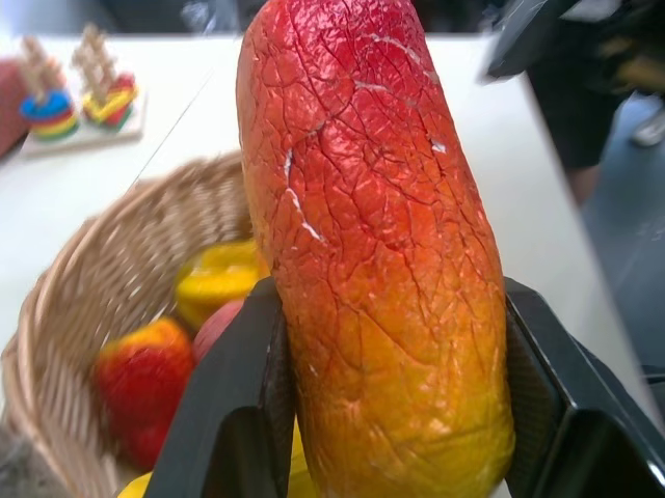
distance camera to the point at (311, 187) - 0.069 m
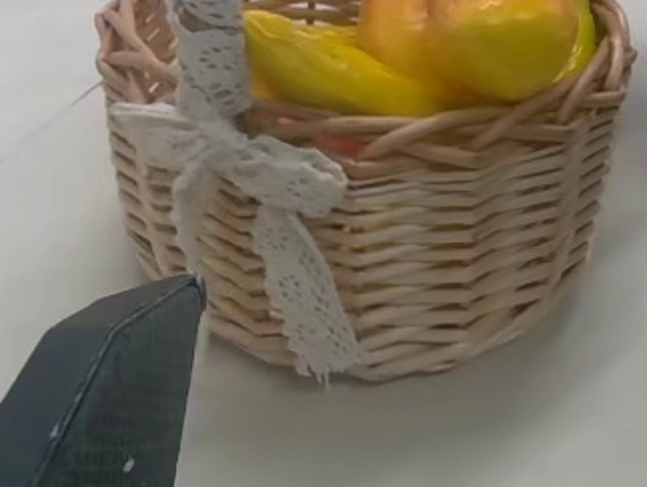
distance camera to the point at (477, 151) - 0.205 m
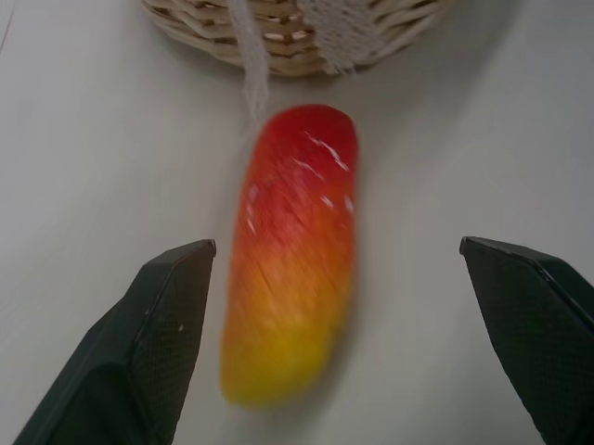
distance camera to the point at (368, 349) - 0.134 m
